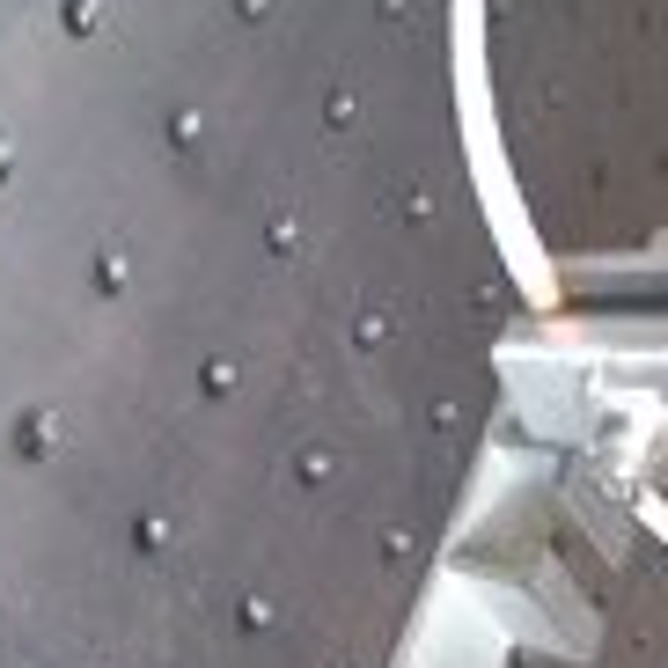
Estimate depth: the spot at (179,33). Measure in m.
0.141 meters
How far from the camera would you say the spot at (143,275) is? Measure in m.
0.137 meters
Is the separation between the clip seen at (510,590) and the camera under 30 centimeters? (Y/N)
Y
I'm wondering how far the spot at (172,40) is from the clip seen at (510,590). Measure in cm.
10.9 centimeters
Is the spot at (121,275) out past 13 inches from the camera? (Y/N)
N
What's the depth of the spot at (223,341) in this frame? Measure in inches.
5.7 inches
